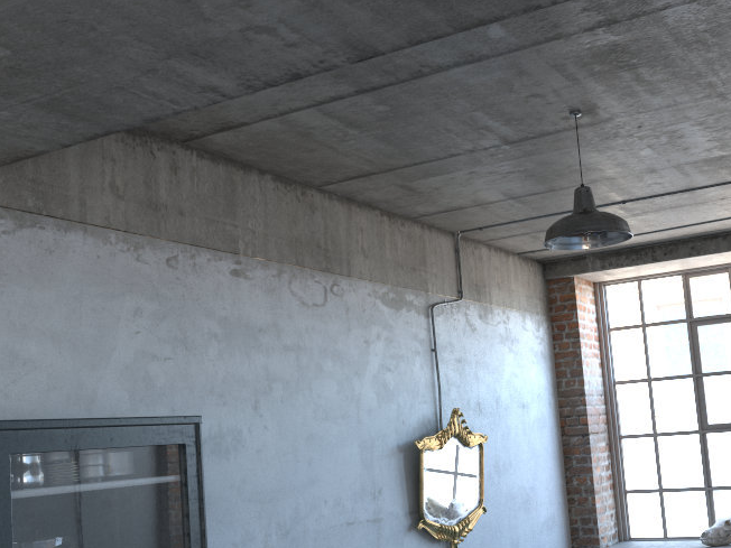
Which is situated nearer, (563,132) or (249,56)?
(249,56)

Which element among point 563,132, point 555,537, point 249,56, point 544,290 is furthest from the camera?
point 544,290

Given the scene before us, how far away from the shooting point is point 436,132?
592cm

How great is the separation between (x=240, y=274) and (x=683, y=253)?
5.51m

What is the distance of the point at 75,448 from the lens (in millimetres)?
3966

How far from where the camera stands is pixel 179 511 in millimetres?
4453

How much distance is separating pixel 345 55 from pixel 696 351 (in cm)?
816

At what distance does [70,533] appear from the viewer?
3.90m

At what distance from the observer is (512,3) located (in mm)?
3109

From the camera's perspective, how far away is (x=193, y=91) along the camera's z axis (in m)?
3.66

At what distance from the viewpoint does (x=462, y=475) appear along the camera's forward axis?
8.08m

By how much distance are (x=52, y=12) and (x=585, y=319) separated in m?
8.52

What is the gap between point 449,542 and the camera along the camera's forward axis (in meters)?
7.88

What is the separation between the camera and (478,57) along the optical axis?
4.80 meters

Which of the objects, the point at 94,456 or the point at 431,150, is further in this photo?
the point at 431,150

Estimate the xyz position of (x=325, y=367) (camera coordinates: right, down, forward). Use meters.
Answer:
(-0.27, 0.63, 6.71)

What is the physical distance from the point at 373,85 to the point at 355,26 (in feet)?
6.20

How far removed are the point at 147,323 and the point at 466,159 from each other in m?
2.42

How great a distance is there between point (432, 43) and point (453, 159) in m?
1.96

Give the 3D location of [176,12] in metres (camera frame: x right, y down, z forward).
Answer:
(-0.56, -0.77, 3.02)

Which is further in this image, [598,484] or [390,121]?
[598,484]

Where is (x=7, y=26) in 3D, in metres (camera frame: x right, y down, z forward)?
(-1.07, -0.74, 3.03)

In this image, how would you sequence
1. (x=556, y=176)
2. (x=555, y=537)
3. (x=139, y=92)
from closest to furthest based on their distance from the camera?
(x=139, y=92), (x=556, y=176), (x=555, y=537)
